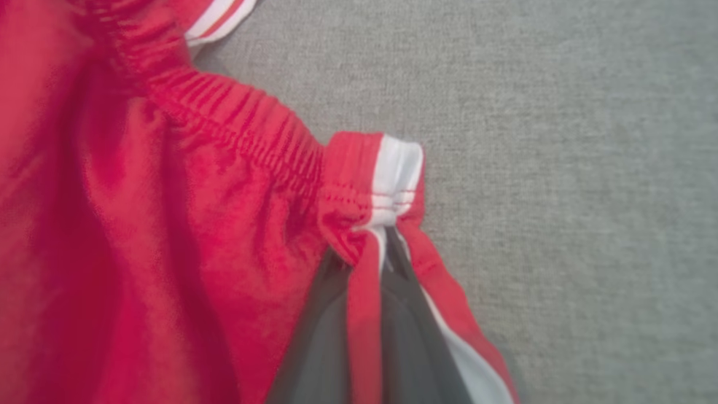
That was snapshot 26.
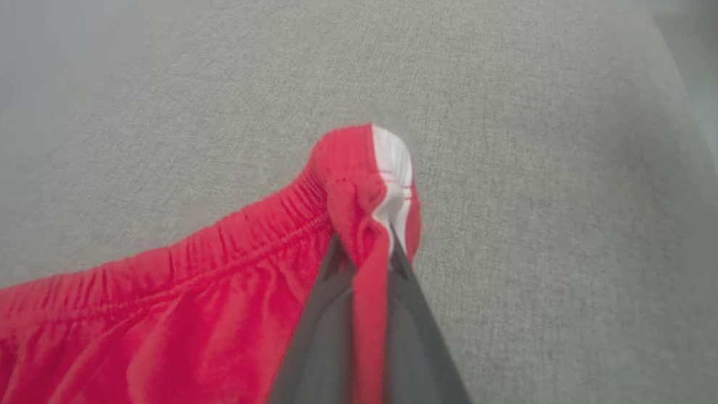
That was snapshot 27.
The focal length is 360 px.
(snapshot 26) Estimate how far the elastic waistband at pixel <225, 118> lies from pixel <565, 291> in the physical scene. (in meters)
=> about 0.105 m
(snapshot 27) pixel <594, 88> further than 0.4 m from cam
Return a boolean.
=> false
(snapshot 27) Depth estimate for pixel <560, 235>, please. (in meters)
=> about 0.155 m
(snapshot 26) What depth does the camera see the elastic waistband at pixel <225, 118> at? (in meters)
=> about 0.111 m
